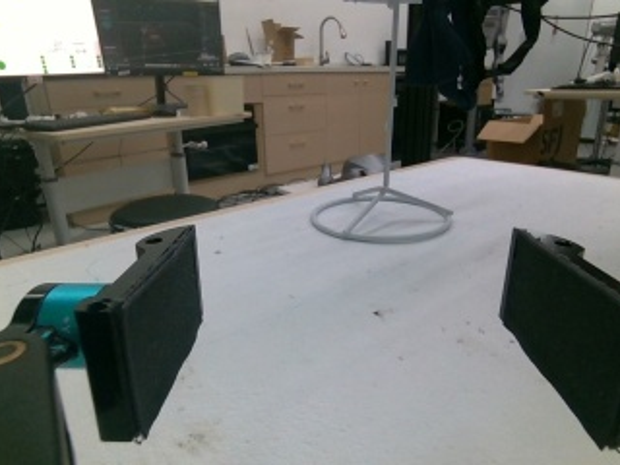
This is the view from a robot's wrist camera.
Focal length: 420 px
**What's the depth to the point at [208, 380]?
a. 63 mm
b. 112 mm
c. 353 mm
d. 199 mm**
d

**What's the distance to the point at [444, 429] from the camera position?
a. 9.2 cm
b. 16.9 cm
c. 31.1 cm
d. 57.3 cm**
b

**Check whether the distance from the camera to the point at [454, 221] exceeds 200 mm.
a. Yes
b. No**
a

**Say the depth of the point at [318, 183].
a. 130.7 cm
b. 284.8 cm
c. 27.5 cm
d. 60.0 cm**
b

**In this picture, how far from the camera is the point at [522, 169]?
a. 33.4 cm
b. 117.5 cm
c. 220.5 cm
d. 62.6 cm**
d

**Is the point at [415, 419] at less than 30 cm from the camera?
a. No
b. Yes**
b

